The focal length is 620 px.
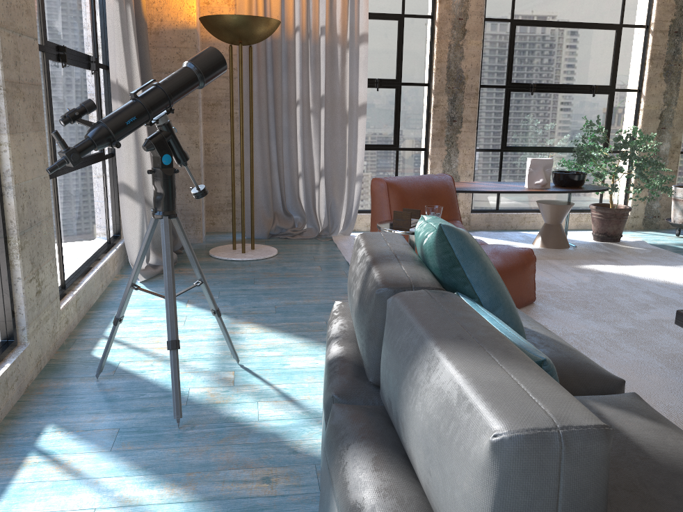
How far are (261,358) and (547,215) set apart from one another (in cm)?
348

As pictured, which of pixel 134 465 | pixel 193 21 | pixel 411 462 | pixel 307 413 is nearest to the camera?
pixel 411 462

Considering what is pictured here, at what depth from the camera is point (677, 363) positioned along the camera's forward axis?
2964 millimetres

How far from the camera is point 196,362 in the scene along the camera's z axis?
2891mm

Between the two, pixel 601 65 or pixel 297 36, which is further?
pixel 601 65

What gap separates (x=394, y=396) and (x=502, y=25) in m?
5.40

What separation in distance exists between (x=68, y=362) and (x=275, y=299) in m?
1.34

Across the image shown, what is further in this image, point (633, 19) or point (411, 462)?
point (633, 19)

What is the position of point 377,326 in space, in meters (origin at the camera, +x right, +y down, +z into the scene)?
(0.10, 0.21, 1.80)

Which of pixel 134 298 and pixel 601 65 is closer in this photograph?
pixel 134 298

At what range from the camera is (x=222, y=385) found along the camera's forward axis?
2665 millimetres

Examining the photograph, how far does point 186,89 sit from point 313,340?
143 centimetres

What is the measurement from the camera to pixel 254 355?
299 cm

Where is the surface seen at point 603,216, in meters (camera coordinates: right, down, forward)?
(2.44, -0.37, 5.75)

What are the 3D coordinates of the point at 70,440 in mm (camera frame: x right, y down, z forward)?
(-965, 655, 2200)

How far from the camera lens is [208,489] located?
6.34 ft

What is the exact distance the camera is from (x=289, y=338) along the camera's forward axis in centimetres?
323

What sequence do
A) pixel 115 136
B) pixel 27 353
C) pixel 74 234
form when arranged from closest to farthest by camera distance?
pixel 115 136, pixel 27 353, pixel 74 234

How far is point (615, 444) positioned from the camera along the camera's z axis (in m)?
1.50

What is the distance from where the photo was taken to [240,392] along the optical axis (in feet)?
8.54

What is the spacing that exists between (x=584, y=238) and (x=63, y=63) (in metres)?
4.79

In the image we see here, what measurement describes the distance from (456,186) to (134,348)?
3305mm

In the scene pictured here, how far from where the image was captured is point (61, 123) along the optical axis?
85.7 inches
